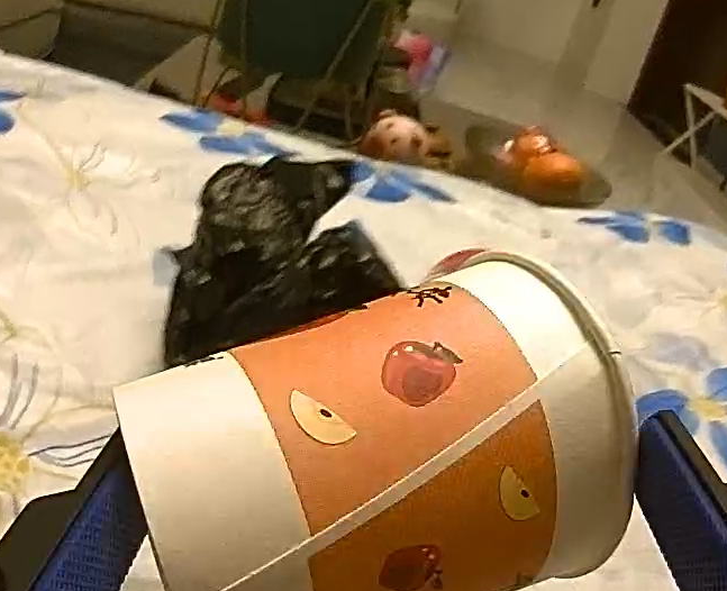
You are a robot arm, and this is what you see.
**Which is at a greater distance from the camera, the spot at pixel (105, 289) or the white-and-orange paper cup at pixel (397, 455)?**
The spot at pixel (105, 289).

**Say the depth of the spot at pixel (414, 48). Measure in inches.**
86.5 inches.

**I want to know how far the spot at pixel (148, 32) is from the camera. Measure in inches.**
57.0 inches.

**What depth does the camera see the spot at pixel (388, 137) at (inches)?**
30.2 inches.

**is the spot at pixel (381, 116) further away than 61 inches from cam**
No.

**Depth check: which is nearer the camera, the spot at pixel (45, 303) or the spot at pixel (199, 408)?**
The spot at pixel (199, 408).

